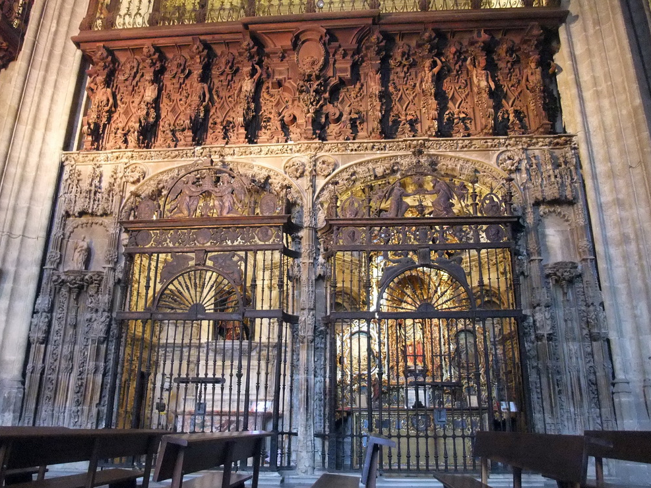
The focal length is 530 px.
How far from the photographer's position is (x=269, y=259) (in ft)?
42.3

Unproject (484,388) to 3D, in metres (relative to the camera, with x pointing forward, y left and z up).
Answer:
(11.38, -3.41, -3.09)

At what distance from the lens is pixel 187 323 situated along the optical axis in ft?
41.3

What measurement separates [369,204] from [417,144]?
1520mm

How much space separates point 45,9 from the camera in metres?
10.4

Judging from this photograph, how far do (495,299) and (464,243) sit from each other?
6983mm

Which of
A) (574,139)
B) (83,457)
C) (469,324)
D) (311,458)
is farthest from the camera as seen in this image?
(469,324)

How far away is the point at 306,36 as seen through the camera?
10.0 metres

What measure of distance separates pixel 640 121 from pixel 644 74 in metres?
0.91

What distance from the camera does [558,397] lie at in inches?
299

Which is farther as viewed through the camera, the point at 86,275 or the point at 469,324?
the point at 469,324

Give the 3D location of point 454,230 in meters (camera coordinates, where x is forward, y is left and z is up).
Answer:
(8.56, -2.08, 0.22)

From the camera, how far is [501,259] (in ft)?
35.1

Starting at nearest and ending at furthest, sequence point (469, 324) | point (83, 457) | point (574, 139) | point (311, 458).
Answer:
point (83, 457)
point (311, 458)
point (574, 139)
point (469, 324)

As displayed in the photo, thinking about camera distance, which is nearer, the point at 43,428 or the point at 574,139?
the point at 43,428

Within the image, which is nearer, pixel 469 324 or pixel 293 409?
pixel 293 409

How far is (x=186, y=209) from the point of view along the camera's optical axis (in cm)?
909

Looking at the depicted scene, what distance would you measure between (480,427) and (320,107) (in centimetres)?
604

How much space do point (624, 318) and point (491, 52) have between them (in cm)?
546

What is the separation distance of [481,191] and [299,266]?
3.67 m

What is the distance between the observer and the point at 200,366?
12.4 meters

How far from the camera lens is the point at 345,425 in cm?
1075

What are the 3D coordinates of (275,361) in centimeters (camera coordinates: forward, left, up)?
(897, 85, -199)
